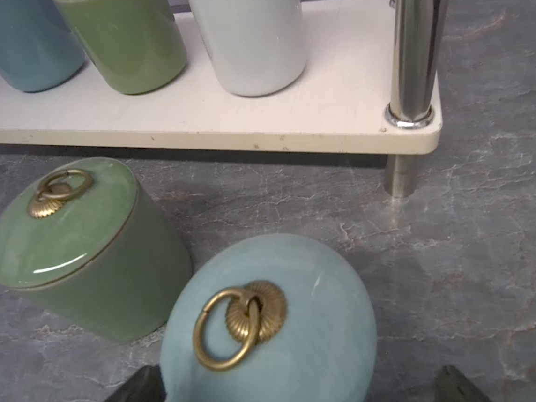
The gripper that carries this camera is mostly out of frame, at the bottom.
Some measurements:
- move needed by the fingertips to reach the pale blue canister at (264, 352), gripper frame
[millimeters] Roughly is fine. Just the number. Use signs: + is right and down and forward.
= [-10, -5, +8]
